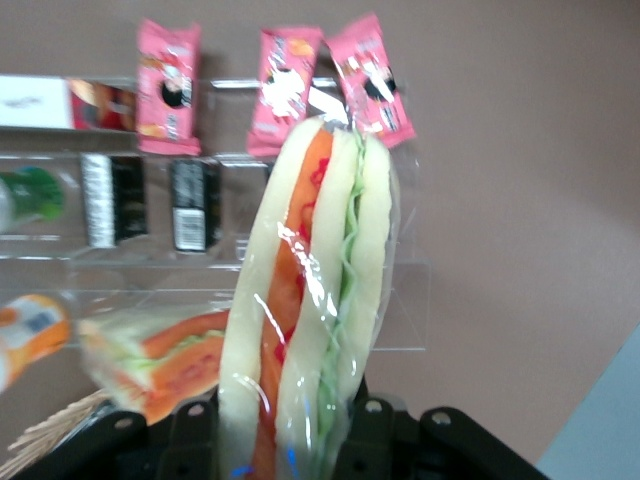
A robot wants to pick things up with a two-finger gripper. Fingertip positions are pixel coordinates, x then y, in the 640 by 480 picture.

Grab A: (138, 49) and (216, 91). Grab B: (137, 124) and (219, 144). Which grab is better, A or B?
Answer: A

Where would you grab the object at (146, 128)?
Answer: [[137, 97], [217, 96]]

